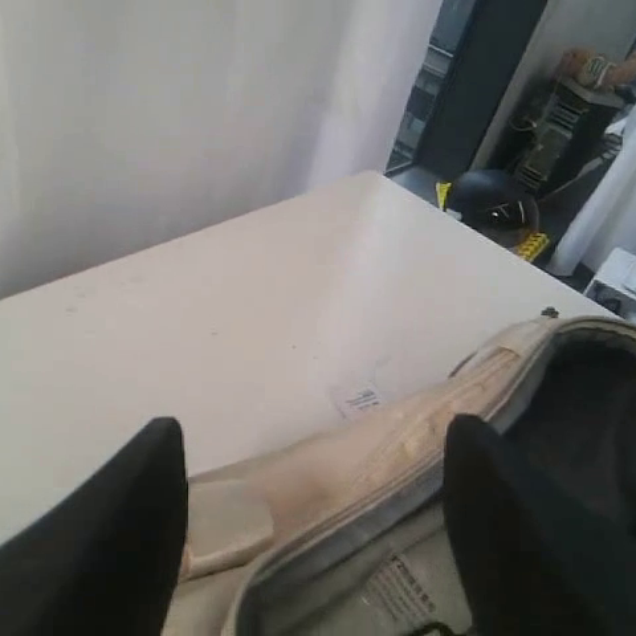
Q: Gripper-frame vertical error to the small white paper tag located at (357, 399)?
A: Down by 21.1 centimeters.
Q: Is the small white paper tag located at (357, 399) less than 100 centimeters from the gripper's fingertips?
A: Yes.
